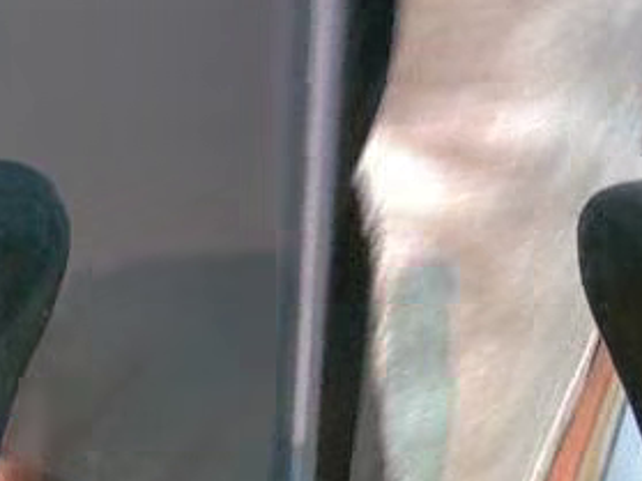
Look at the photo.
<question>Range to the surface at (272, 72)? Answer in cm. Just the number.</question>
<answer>19.5</answer>
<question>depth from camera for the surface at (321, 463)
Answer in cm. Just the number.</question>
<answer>26.3</answer>
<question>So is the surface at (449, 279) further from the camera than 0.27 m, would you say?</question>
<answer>no</answer>
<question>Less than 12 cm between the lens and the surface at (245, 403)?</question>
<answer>no</answer>
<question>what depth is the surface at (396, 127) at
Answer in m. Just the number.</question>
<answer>0.199</answer>
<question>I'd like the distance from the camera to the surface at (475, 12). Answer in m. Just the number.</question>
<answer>0.190</answer>
